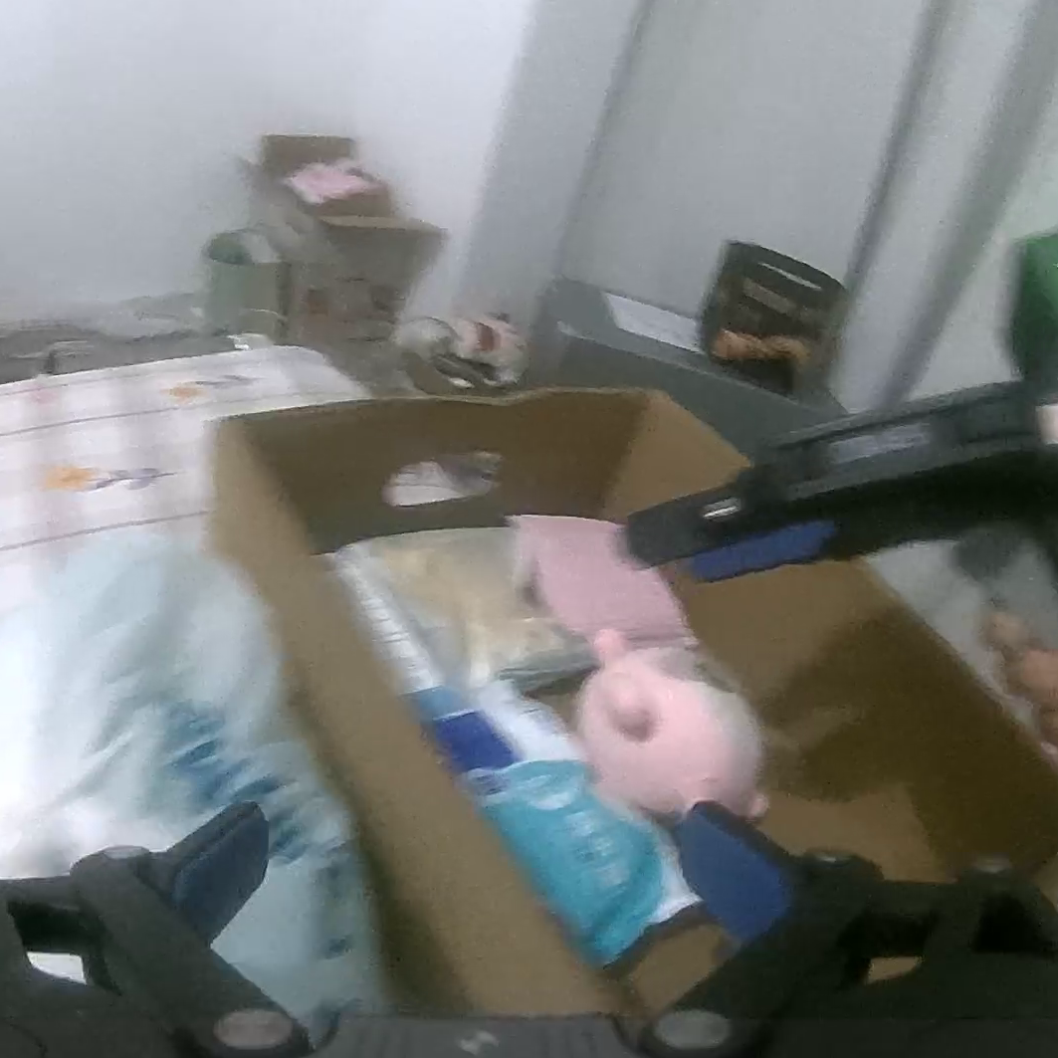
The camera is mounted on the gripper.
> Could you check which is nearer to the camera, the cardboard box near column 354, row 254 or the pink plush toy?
the pink plush toy
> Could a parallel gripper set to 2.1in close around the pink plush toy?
no
